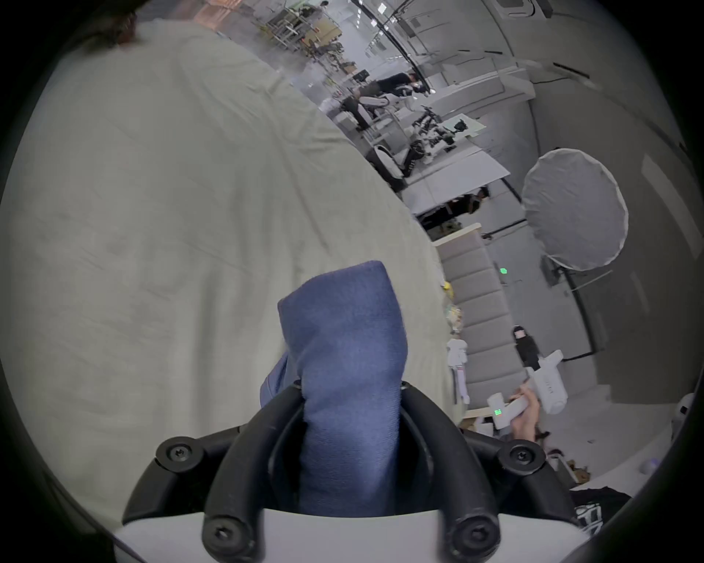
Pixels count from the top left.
The camera sees point [257, 408] at a depth of 19.0 centimetres.
Of point [531, 289] and point [361, 257], the more distant from the viewpoint is point [531, 289].
The distance from the camera to point [448, 382] exceeds that to point [369, 247] by 19.7 centimetres.
The 3D distance between point [366, 402] and point [448, 382] comes to 87.0 centimetres.
The camera's distance to point [366, 402] comes out to 7.0 centimetres.
From the lens, point [359, 137] is about 309.0 centimetres away.
